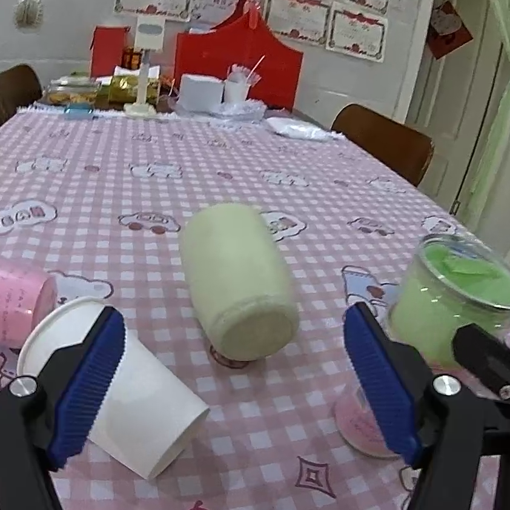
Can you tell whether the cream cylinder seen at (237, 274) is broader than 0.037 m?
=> Yes
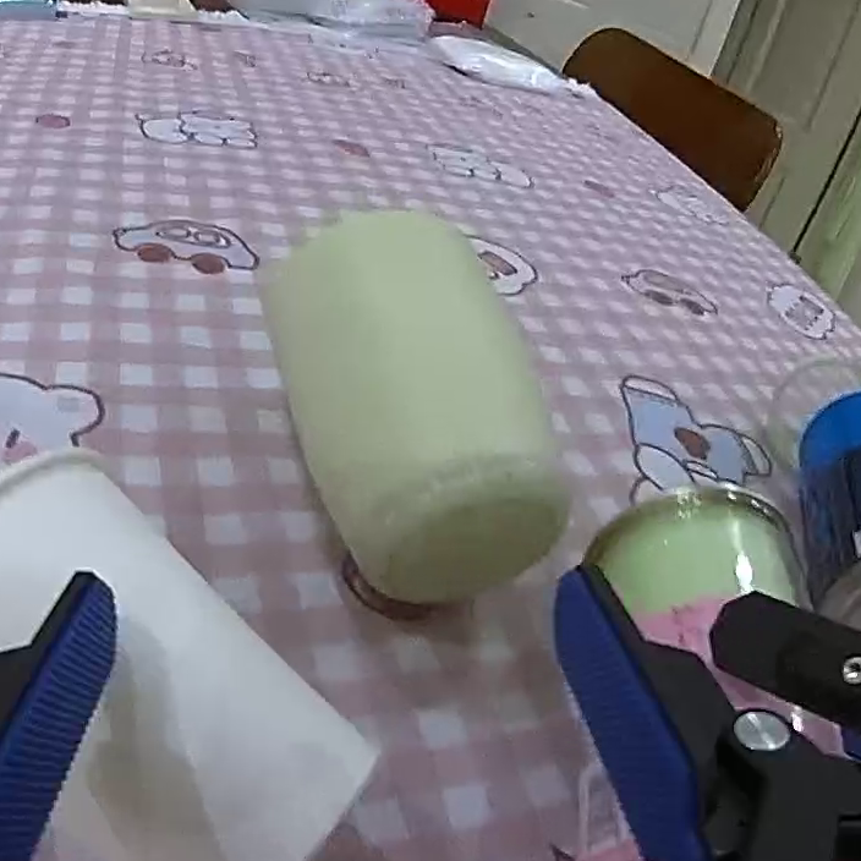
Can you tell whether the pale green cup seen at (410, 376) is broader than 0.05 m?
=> Yes
